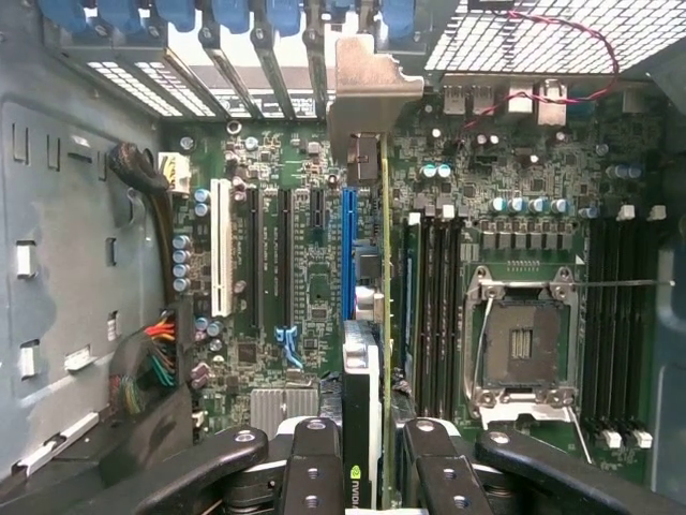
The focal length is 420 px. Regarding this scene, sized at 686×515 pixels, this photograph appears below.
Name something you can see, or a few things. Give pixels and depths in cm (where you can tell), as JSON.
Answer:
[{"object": "silver metal bracket", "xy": [370, 86]}, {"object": "gpu", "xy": [370, 397], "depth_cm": 12.2}, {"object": "motherboard", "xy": [300, 279], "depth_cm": 27.9}, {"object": "blue clips", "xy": [230, 13]}, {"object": "metal-framed socket", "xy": [520, 343], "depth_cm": 28.1}]

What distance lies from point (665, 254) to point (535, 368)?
0.114 meters

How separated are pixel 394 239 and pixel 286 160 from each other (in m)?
0.087

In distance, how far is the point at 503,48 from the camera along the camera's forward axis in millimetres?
206

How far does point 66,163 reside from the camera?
0.181 m

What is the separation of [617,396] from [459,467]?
0.257 metres

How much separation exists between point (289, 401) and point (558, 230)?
0.694 feet

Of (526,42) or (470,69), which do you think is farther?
(470,69)

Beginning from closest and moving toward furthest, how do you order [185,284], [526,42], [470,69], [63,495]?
[63,495]
[526,42]
[470,69]
[185,284]

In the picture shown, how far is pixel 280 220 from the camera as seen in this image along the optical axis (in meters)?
0.273

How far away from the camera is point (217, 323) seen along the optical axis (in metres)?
0.274

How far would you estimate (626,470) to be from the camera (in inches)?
11.39

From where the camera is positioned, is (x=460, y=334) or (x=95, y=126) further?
(x=460, y=334)

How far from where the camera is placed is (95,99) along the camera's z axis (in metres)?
0.200

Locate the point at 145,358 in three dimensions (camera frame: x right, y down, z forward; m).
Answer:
(-0.105, 0.052, 0.224)

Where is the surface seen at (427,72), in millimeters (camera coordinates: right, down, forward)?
(48, -107, 236)

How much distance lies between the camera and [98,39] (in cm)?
16.2

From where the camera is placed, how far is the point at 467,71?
9.34 inches
